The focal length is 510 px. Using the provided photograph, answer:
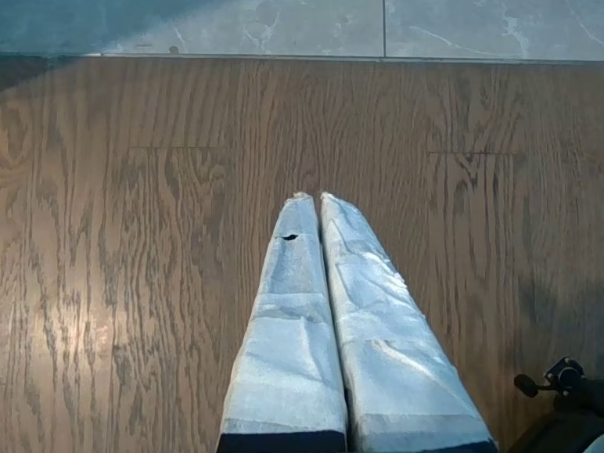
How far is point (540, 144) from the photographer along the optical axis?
693mm

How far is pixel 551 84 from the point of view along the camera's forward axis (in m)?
0.71

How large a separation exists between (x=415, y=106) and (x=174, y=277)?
1.280ft

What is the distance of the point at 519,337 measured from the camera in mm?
644

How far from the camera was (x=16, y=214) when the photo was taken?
0.64 meters

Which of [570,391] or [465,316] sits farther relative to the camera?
[465,316]

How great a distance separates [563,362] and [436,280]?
0.18m

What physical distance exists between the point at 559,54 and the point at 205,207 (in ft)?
1.72

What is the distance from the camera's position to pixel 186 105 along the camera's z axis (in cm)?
68.3

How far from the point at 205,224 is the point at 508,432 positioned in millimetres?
451

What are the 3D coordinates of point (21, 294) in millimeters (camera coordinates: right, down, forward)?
(-356, 87, 620)

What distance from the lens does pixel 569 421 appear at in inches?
16.17

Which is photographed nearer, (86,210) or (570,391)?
(570,391)

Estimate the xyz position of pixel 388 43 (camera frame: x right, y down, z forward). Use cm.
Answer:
(11.6, -25.1, 71.3)

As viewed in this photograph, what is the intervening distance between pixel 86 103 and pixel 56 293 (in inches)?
10.12

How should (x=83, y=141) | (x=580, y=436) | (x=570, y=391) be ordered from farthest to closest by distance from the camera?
(x=83, y=141) > (x=570, y=391) > (x=580, y=436)

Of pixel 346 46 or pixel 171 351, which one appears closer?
pixel 171 351

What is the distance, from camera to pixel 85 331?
2.017ft

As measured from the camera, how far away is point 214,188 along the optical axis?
0.66 metres

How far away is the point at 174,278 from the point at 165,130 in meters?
0.20

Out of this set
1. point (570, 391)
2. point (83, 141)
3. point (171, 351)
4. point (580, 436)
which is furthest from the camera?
point (83, 141)

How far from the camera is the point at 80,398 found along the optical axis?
599 mm

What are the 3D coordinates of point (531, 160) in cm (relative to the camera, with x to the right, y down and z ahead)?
(29.9, -8.6, 68.8)
